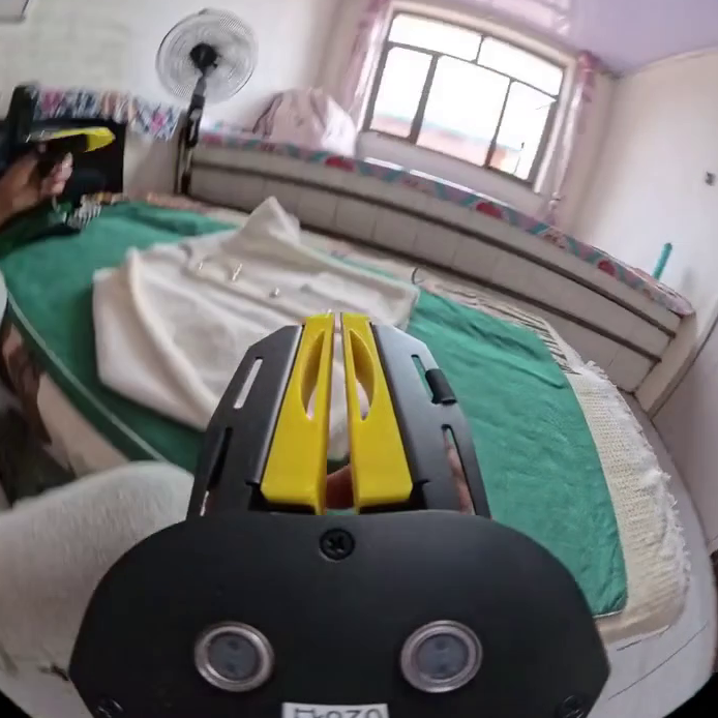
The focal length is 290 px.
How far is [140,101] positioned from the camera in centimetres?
90.2

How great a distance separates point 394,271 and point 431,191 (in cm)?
74.5

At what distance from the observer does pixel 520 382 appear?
0.621m

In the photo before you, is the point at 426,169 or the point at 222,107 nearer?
the point at 222,107

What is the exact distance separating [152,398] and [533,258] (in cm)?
185.8

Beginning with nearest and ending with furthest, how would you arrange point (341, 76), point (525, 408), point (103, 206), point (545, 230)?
point (525, 408), point (103, 206), point (545, 230), point (341, 76)

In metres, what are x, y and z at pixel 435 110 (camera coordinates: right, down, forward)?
(0.986, -3.019, 2.681)

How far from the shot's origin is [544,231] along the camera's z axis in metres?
1.376

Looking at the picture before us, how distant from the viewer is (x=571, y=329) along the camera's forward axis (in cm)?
165.9

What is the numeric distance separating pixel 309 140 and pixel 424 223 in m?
1.509

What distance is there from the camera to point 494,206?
4.478ft

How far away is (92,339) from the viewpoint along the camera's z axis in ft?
1.219

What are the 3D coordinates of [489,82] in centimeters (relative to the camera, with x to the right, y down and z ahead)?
(169.6, -333.8, 232.9)

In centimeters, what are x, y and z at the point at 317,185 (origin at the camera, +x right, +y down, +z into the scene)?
(-24.3, -100.8, 149.6)

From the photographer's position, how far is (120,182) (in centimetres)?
108.1

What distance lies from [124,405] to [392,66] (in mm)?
4266

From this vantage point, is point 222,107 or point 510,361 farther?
point 222,107

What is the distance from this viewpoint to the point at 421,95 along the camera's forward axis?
259.8 cm

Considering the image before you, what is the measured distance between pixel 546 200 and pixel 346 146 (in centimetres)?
259.1

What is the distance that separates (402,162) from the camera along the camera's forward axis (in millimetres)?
2962

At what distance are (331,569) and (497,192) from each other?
3977 mm

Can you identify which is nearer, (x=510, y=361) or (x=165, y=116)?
(x=510, y=361)

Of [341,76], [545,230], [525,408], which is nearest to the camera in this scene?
[525,408]
